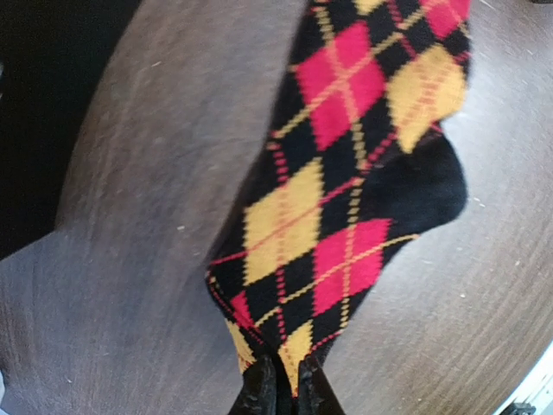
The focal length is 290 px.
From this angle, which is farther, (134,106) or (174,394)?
(174,394)

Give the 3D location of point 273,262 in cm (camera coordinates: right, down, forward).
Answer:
(-0.5, 2.0, 12.8)

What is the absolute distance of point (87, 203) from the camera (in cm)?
12.1

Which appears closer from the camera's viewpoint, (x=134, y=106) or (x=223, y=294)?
(x=134, y=106)

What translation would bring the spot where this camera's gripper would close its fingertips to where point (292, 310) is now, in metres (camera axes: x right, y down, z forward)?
(0.003, -0.008, 0.040)

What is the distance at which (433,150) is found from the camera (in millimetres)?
119

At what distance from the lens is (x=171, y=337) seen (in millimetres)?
142

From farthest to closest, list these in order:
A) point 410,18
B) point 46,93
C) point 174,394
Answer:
point 174,394, point 410,18, point 46,93

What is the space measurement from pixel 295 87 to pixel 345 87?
0.069ft

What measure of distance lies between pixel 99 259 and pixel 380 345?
0.162 meters

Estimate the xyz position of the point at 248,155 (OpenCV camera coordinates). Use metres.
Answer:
(-0.015, -0.026, 0.121)

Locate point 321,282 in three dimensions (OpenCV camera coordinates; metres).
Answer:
(0.017, 0.030, 0.130)

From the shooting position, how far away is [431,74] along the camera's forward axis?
0.360 ft

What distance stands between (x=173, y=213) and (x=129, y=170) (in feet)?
0.095

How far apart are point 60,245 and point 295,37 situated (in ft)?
0.514

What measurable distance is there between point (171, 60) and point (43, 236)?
0.107m

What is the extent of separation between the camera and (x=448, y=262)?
14.2 cm

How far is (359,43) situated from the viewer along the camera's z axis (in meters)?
0.106

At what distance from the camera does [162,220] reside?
12.5 cm

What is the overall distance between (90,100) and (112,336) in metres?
0.128

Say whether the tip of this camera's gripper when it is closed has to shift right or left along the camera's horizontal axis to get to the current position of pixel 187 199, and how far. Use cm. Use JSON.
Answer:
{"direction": "left", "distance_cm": 4.4}

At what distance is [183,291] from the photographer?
0.135 meters

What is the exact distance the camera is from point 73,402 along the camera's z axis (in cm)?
15.5

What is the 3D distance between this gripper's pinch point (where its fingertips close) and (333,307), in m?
0.048

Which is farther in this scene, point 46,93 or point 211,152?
point 211,152

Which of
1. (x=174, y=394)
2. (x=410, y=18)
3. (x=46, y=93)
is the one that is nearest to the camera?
(x=46, y=93)

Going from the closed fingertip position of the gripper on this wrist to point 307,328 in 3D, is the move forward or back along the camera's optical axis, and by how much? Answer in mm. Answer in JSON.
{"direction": "forward", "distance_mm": 42}
